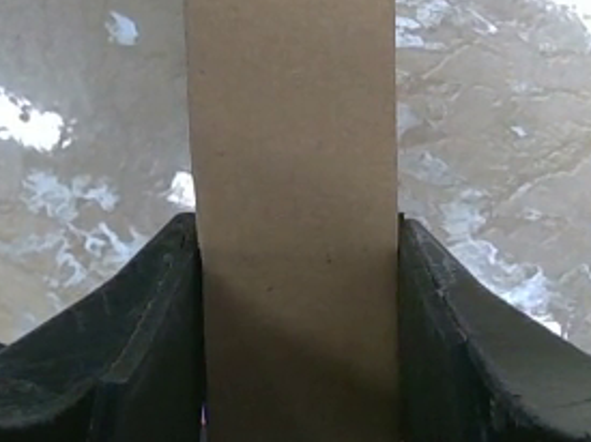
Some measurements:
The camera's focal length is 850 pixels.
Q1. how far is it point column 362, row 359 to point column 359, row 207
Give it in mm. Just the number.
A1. 24

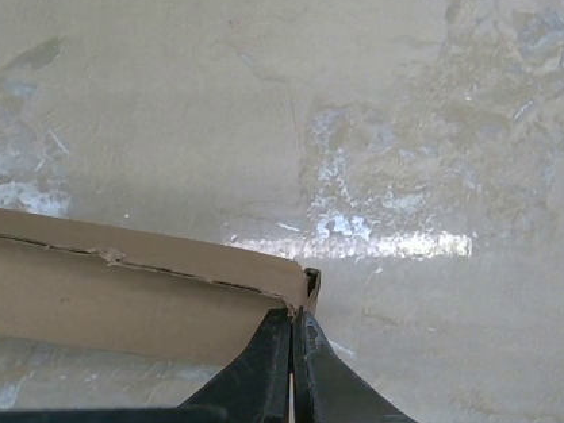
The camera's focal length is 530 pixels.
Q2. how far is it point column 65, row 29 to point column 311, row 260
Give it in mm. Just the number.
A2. 192

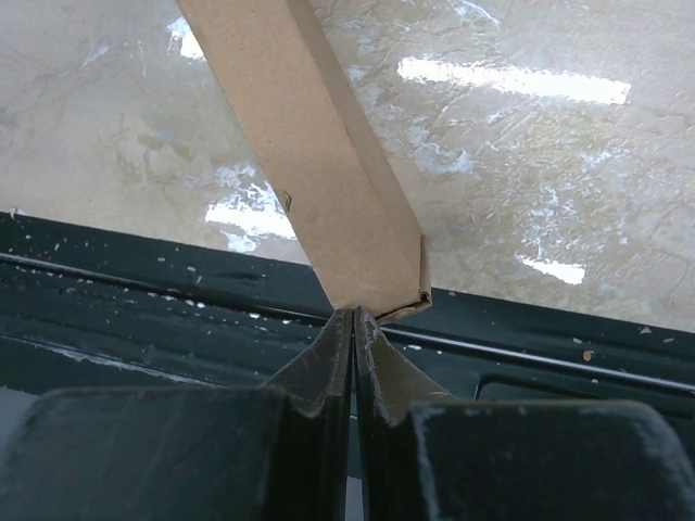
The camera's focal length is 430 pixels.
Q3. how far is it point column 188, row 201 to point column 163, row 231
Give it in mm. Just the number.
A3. 31

